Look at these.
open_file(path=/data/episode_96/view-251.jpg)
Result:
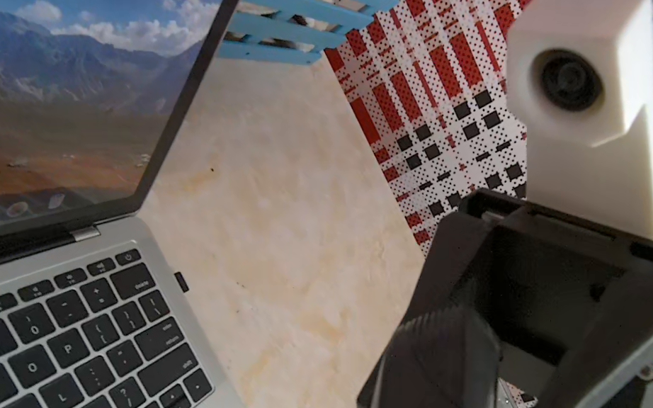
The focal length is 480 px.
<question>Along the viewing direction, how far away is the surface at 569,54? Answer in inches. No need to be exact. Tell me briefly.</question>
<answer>Looks like 5 inches.</answer>
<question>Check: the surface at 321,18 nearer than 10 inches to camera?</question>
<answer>no</answer>
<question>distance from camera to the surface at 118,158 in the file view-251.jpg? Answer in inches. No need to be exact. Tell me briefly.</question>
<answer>11 inches or so.</answer>
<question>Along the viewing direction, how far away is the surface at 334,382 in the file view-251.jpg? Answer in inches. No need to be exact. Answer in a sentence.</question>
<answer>The surface at 334,382 in the file view-251.jpg sits about 17 inches away.</answer>
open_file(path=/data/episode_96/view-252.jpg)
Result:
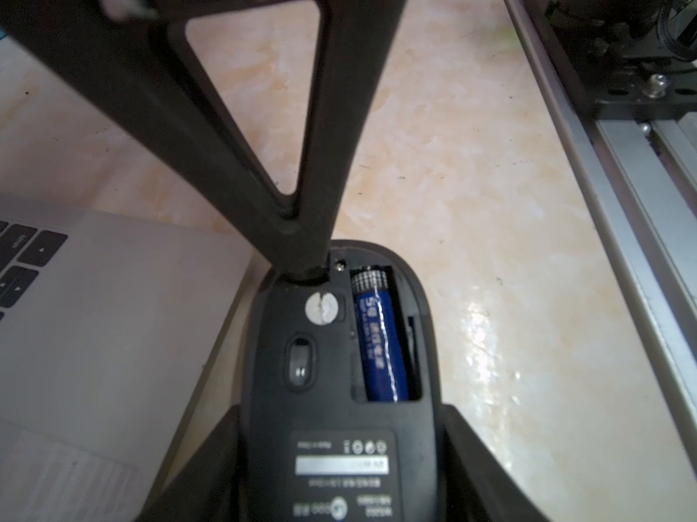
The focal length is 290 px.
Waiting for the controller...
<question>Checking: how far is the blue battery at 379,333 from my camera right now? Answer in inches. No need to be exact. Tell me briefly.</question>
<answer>Maybe 3 inches.</answer>
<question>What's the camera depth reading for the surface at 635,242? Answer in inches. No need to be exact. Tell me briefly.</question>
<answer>Depth: 5 inches.</answer>
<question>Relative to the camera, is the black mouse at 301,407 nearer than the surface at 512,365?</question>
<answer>yes</answer>
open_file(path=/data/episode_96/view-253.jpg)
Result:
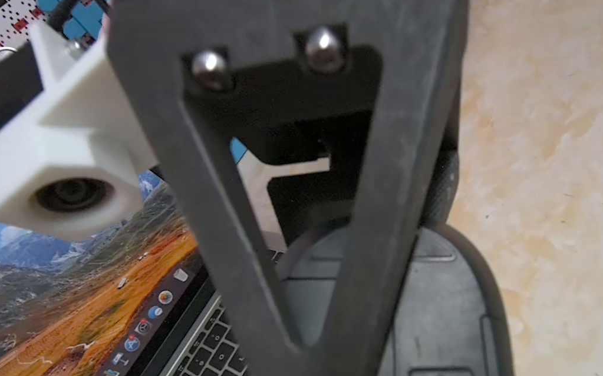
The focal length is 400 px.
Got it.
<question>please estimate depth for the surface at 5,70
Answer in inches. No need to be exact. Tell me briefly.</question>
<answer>5 inches, roughly.</answer>
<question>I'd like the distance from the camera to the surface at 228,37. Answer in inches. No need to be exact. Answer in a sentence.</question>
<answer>I'd estimate 3 inches.</answer>
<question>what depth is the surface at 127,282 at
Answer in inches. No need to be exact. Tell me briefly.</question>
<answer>13 inches from the camera.</answer>
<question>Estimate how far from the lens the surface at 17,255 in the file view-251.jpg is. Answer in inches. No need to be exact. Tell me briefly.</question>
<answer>11 inches or so.</answer>
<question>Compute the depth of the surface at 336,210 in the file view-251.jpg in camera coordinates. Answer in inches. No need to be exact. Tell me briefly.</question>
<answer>Estimated at 22 inches.</answer>
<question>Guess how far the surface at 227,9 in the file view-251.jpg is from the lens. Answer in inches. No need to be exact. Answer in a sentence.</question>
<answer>I'd say 11 inches.</answer>
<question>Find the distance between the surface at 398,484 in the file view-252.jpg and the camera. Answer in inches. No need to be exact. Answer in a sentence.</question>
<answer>I'd estimate 3 inches.</answer>
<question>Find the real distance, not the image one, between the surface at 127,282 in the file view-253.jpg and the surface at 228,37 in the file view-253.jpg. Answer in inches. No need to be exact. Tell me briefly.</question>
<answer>Straight line: 11 inches.</answer>
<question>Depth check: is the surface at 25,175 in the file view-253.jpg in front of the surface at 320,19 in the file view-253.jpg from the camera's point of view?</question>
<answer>no</answer>
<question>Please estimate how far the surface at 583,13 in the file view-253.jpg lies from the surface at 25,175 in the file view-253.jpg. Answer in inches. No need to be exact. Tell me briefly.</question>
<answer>Close to 15 inches.</answer>
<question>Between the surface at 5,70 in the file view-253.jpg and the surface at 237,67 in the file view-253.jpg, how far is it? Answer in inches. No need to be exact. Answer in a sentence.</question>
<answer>That's roughly 4 inches.</answer>
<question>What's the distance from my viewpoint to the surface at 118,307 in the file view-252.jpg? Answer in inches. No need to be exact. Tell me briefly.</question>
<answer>5 inches, roughly.</answer>
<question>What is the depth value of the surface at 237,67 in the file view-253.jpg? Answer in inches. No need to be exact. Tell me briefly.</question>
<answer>About 3 inches from the camera.</answer>
